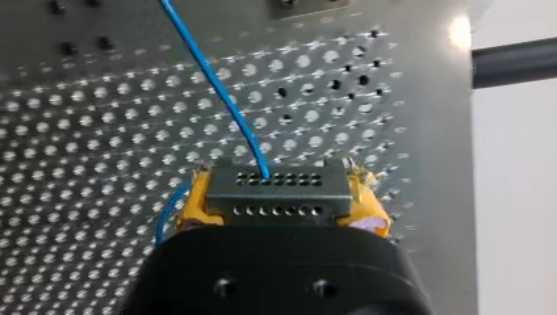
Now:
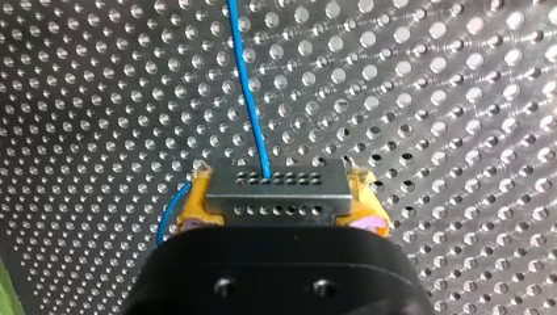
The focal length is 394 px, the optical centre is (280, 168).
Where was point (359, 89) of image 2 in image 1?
[63, 265]
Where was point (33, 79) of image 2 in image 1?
out of view
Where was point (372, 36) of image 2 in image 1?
[63, 232]
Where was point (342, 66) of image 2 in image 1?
[49, 250]
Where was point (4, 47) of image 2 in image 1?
out of view
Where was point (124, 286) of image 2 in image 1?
out of view
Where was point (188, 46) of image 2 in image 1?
out of view
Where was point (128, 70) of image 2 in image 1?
out of view
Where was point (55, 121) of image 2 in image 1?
out of view
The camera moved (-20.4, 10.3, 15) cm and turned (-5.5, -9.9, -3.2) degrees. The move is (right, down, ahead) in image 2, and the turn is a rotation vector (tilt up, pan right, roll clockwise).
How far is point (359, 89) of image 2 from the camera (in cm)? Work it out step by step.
In image 1: (63, 265)
Lens distortion: small
Without the rotation = (63, 265) rotated by (5.5, 9.9, 3.2) degrees = (144, 211)
Shift in x = 144 - 359 = -215 px
Pixels from centre = 144 - 280 = -136 px
Depth = (focal length · move right - pixels from centre · move ahead) / shift = (394 · (-20.4) - (-136) · 15) / (-215) = (-8037.6 - (-2040)) / (-215) = -5997.6 / (-215) = 27.9 cm
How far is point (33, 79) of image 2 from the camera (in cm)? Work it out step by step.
In image 1: out of view, so can't triangulate
Depth by eye ≈ 37.1 cm
